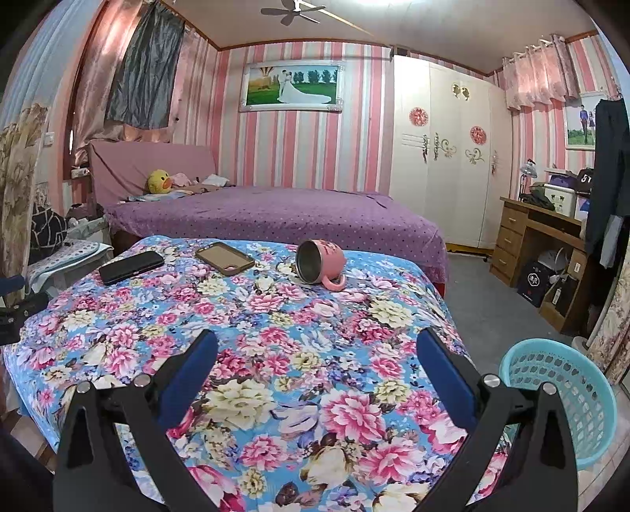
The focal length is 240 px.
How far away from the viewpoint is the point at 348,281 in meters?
0.444

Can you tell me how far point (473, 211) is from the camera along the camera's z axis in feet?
7.424

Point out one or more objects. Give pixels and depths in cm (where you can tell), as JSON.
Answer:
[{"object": "purple bed", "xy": [276, 216], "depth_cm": 113.5}, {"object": "light blue basket", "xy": [563, 397]}, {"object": "wooden desk", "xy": [543, 243]}, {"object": "black case", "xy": [130, 267], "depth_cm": 39.9}, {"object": "pink mug", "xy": [320, 266], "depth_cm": 41.2}, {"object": "floral cloth", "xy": [276, 334], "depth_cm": 29.2}]

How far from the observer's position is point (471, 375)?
0.227ft

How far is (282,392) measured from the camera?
206 mm

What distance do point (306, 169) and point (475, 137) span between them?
2.091 meters

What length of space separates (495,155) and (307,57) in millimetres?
2615

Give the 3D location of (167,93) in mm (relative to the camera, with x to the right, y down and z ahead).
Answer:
(-1395, -1555, 1566)

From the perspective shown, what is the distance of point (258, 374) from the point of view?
226 mm

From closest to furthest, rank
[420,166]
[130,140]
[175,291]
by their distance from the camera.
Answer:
1. [175,291]
2. [130,140]
3. [420,166]

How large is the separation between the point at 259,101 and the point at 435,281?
9.683ft

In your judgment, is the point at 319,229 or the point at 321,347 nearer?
the point at 321,347

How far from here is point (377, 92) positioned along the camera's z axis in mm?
2471

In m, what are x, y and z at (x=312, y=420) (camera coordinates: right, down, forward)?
(-0.003, 0.142, 0.178)

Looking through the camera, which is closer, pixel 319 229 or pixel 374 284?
pixel 374 284

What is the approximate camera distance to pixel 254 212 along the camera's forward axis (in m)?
1.161

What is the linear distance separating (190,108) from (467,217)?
11.448 ft

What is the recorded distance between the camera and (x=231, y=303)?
351 mm
